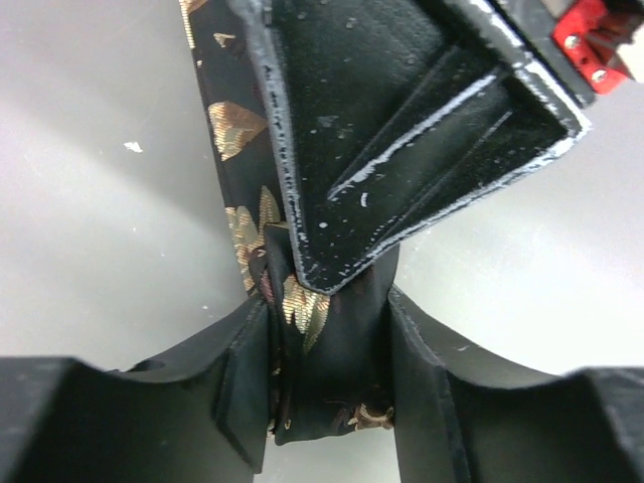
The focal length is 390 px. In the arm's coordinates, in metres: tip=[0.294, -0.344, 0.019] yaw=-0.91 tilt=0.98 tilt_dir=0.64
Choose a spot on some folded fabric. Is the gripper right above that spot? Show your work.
Folded fabric: at (328, 387)
Where the gripper would land: (329, 292)
Gap right in the image: about -0.001 m
Gap up in the image: about -0.029 m
Image right, in the arm's axes = (cos(yaw), sin(yaw)) = (cos(-0.91), sin(-0.91)) = (0.614, -0.790)
Image up, in the arm's axes = (-sin(yaw), cos(yaw)) = (0.790, 0.614)
Move = gap right * image right + gap up * image up = -0.001 * (0.614, -0.790) + (-0.029) * (0.790, 0.614) = (-0.024, -0.017) m
New position = tip + move = (0.294, -0.344) + (-0.024, -0.017) = (0.270, -0.361) m
Length of the move = sqrt((-0.024)^2 + (-0.017)^2) = 0.029 m
Lined up (within 0.02 m)? 0.029 >= 0.02, so no
